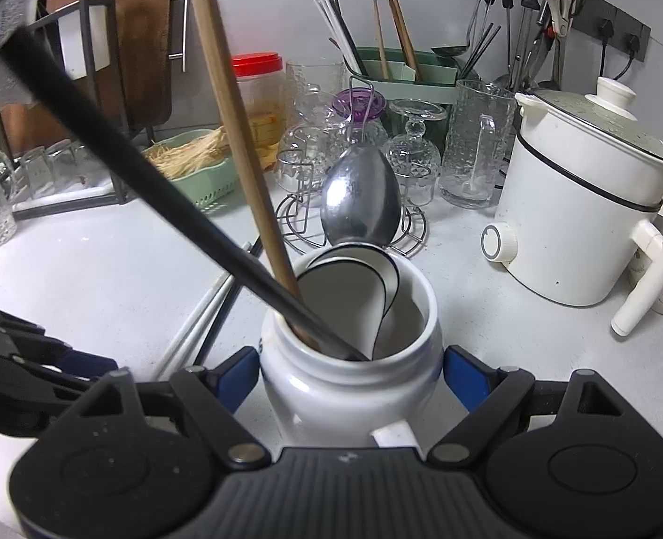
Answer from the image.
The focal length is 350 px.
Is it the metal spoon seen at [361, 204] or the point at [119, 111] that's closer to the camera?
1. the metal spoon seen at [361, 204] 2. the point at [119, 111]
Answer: 1. the metal spoon seen at [361, 204]
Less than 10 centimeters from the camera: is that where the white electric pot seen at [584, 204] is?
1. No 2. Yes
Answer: 1. No
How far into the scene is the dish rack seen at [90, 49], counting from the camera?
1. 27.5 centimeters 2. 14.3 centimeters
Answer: 1. 27.5 centimeters
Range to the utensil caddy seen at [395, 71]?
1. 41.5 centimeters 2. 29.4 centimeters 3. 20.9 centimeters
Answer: 1. 41.5 centimeters
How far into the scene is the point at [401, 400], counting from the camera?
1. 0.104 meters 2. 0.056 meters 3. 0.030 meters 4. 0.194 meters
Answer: 1. 0.104 meters
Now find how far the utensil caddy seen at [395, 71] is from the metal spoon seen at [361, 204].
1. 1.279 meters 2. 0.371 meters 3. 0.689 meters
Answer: 2. 0.371 meters
